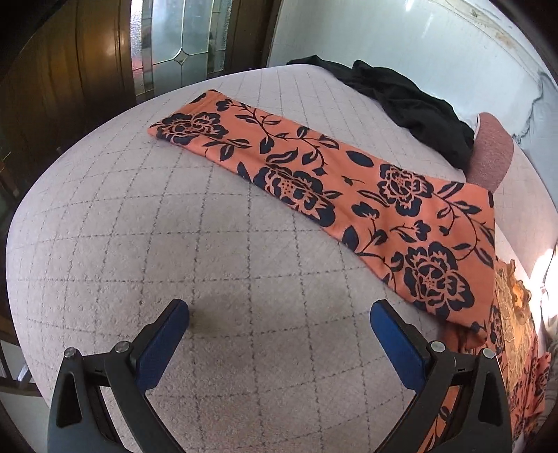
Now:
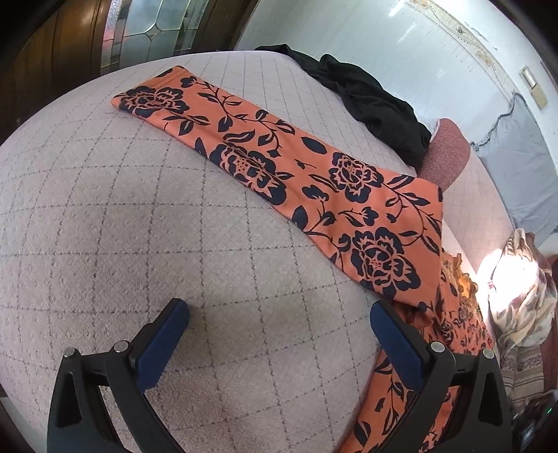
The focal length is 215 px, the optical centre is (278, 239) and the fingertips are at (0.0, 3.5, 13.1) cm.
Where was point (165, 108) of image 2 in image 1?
[204, 134]
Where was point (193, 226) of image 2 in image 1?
[240, 253]
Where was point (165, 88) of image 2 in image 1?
[202, 113]
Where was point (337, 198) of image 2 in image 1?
[388, 214]
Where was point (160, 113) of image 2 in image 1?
[199, 139]
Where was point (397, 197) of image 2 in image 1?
[449, 207]
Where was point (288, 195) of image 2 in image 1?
[337, 215]
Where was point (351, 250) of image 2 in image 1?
[404, 269]
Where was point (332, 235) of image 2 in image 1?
[385, 254]
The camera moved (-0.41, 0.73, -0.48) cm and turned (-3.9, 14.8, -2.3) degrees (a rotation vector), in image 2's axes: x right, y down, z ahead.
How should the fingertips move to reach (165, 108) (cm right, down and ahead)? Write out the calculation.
Match in image 1: (204, 134)
Lens distortion: too large to triangulate
Depth by eye ≈ 16.0 cm
Right of the camera ≈ -11.0 cm
Down from the camera ≈ -12.8 cm
From the fingertips = (right, down, depth) - fingertips = (-11.0, -12.8, 16.0) - (0.0, 3.5, 13.1) = (-11.0, -16.3, 2.9) cm
Between the fingers? no
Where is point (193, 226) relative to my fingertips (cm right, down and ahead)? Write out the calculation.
Match in image 1: (240, 253)
Lens distortion: too large to triangulate
Depth by eye ≈ 13.7 cm
Right of the camera ≈ -5.8 cm
Down from the camera ≈ -0.9 cm
From the fingertips = (right, down, depth) - fingertips = (-5.8, -0.9, 13.7) - (0.0, 3.5, 13.1) = (-5.8, -4.4, 0.6) cm
Between the fingers? no
